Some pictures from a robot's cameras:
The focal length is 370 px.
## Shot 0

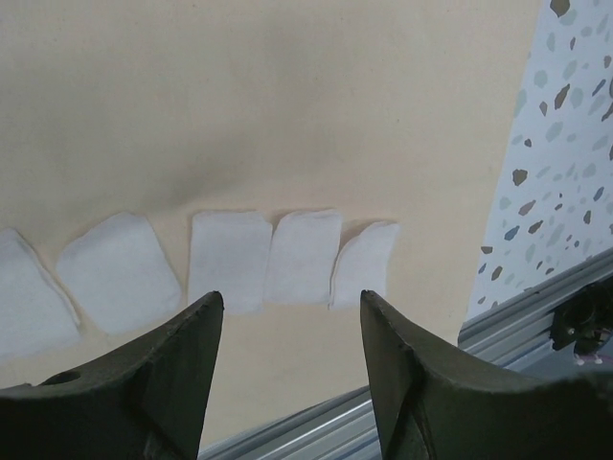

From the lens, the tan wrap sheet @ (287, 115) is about 20.8 cm away.
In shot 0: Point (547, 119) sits 30.4 cm from the camera.
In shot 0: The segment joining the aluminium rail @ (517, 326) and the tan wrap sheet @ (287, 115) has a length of 36.9 cm.
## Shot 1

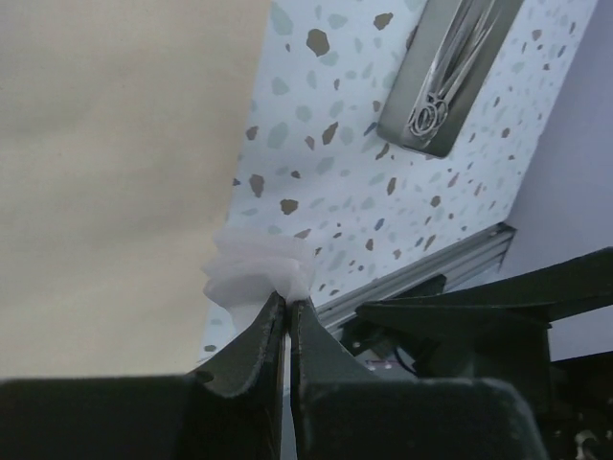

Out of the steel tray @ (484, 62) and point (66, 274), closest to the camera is point (66, 274).
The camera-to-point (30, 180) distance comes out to 19.4 cm.
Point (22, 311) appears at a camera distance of 22.5 cm.
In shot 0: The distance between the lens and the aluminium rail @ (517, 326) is 42.2 cm.
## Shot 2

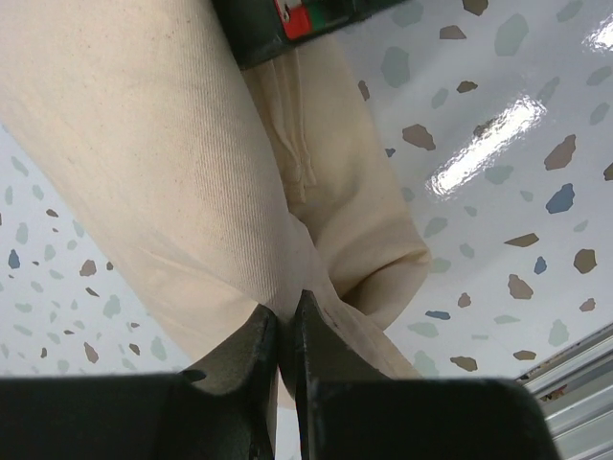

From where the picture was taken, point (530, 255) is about 22.7 cm away.
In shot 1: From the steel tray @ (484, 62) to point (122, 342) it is 39.9 cm.
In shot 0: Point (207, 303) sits 12.5 cm from the camera.
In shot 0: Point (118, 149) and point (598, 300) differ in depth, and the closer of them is point (118, 149).
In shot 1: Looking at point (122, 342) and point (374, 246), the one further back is point (374, 246).
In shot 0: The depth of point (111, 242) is 19.3 cm.
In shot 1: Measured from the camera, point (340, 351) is 8.7 cm away.
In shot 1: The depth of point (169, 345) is 31.3 cm.
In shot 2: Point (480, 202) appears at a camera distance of 22.1 cm.
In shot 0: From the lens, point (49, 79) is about 15.8 cm away.
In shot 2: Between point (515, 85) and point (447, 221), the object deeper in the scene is point (447, 221).
